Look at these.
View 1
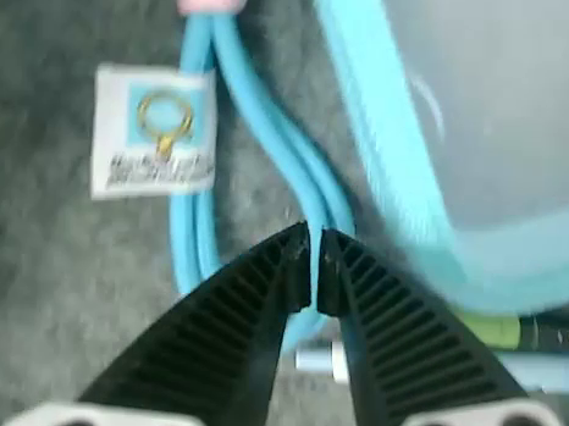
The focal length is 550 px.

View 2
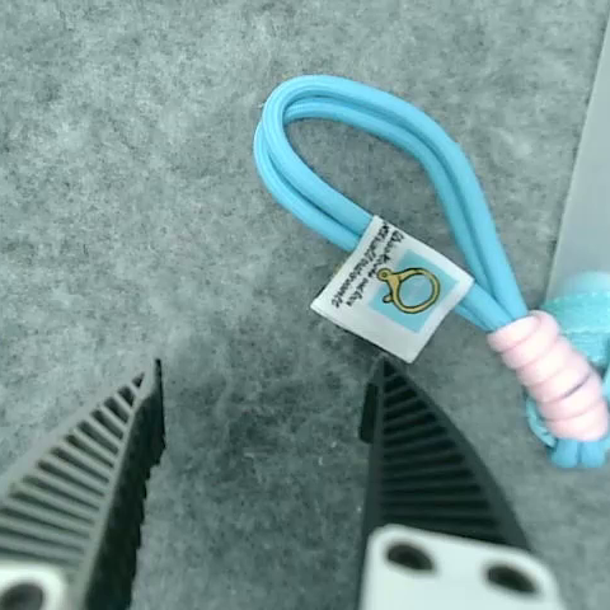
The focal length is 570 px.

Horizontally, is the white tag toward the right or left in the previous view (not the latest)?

left

